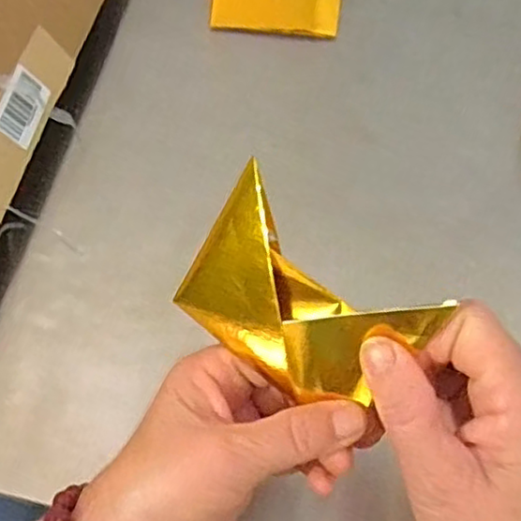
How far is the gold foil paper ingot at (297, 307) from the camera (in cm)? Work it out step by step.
Endpoints: (223, 205), (425, 347)
Actual size ≈ 10.7 cm
Size in pixels = √((425 - 223)² + (347 - 205)²) = 247 px
Focal length ≈ 660 px
Distance from the camera = focal length × actual size / size in pixels = 660 × 10.7 / 247 = 28.6 cm
